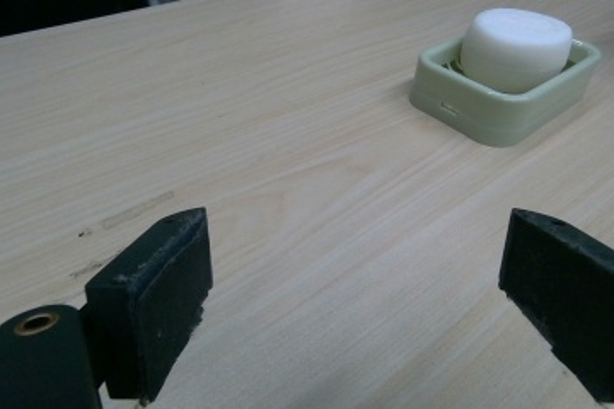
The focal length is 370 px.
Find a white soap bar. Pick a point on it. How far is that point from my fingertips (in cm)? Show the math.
Where the fingertips would meet: pixel (355, 229), depth ≈ 11.4 cm
White soap bar: pixel (519, 40), depth ≈ 23.2 cm
Forward = object depth − fingertip depth = 23.2 − 11.4 = 11.8 cm
Right of the fingertips ≈ 11.3 cm
Down from the fingertips ≈ -11.1 cm
Straight-line distance = √(forward² + right² + down²) = √(11.8² + 11.3² + (-11.1)²) = 19.8 cm
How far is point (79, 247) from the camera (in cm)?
18.6
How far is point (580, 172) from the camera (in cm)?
22.7
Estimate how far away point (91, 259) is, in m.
0.182
